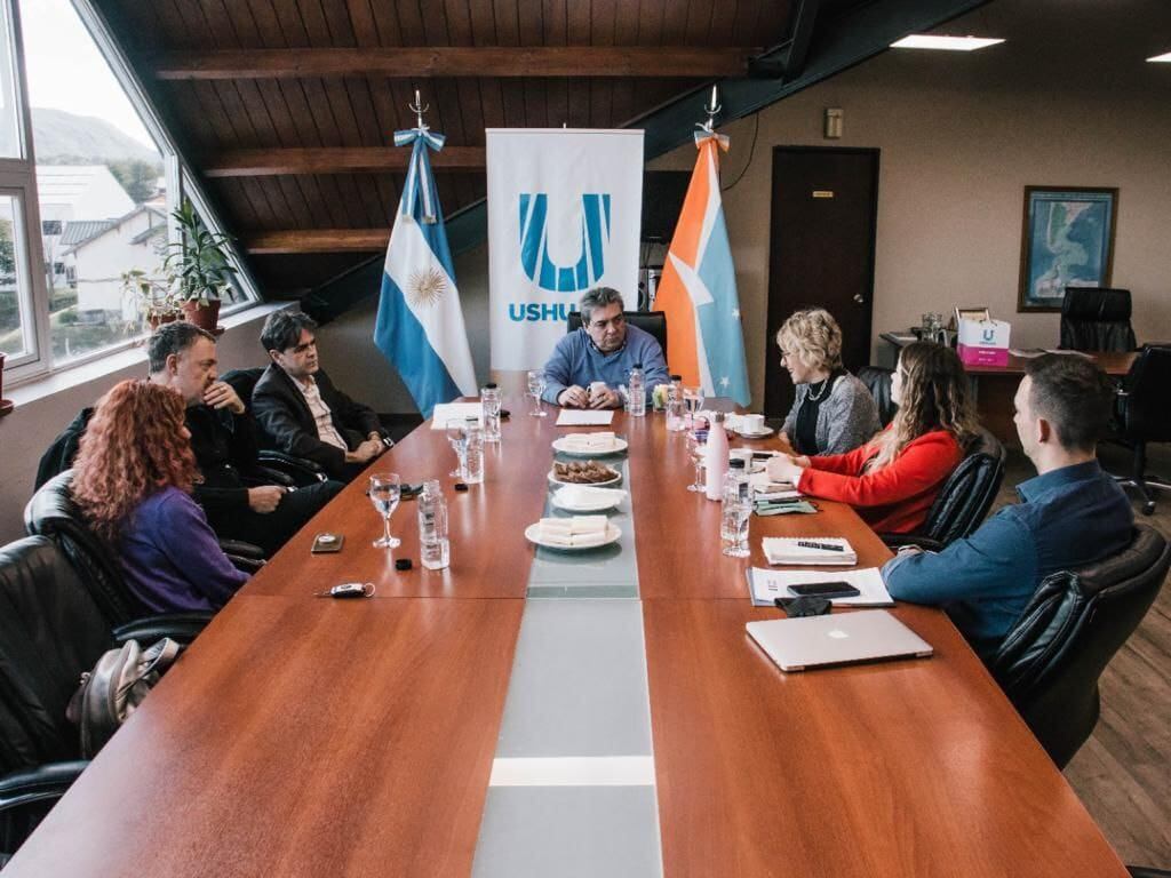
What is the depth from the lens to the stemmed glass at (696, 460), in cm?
288.7
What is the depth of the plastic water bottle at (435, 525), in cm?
197.2
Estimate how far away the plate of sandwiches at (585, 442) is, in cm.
302.7
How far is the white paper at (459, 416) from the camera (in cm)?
361.9
